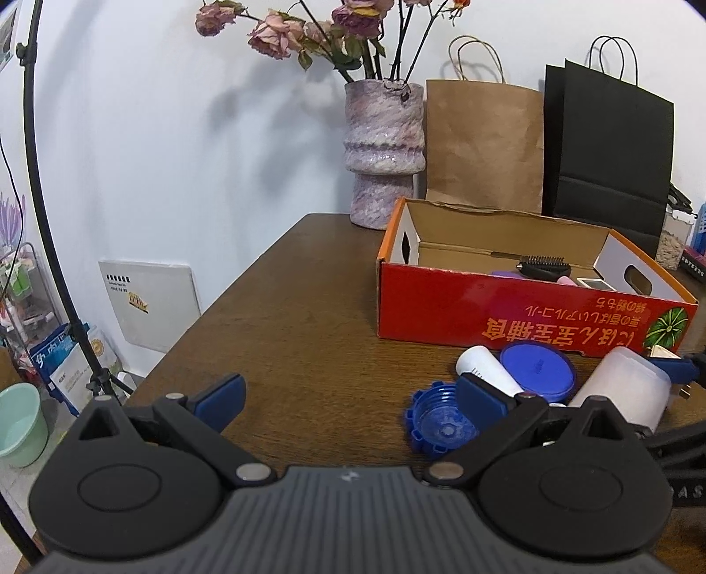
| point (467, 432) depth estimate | 7 in |
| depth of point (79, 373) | 35 in |
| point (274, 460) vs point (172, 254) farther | point (172, 254) |
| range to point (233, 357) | 10 in |
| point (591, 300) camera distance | 8 in |
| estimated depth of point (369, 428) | 8 in |
